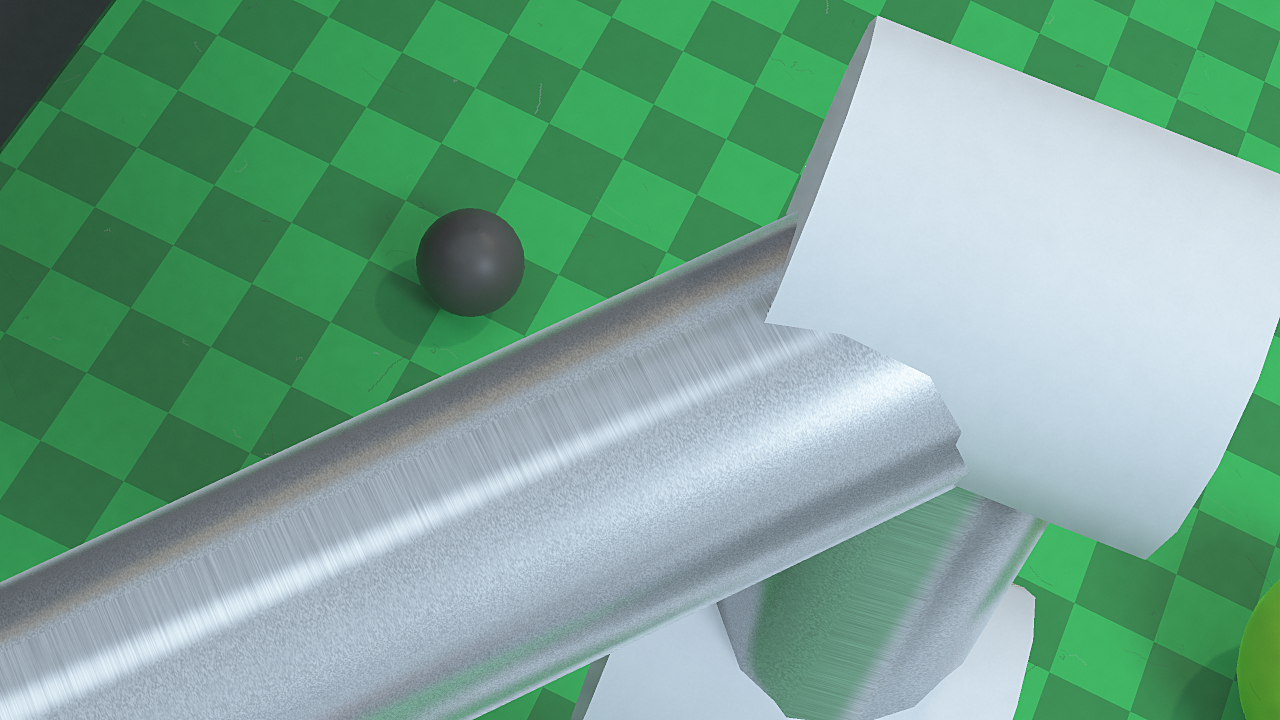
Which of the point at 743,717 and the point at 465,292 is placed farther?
the point at 465,292

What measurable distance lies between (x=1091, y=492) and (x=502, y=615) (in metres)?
0.112

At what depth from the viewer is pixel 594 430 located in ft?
1.624

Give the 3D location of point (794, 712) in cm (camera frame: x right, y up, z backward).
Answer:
(3.3, -7.6, -58.6)

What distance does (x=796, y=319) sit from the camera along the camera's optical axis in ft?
1.635

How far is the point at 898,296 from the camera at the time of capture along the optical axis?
19.46 inches

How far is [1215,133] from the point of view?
1.001m

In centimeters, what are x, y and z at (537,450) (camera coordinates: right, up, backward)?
(-1.9, -1.6, -49.4)

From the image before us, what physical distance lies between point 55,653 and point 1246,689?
454 mm

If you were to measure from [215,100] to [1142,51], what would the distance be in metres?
0.347

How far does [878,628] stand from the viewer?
1.847 feet

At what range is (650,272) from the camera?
0.907 metres

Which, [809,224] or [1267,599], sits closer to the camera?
[809,224]

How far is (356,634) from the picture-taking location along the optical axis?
48.8 centimetres

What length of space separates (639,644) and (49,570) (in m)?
0.139

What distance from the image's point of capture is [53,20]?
3.304 ft

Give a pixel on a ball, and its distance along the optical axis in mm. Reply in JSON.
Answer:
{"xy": [470, 262], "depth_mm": 853}

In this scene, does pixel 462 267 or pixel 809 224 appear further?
pixel 462 267
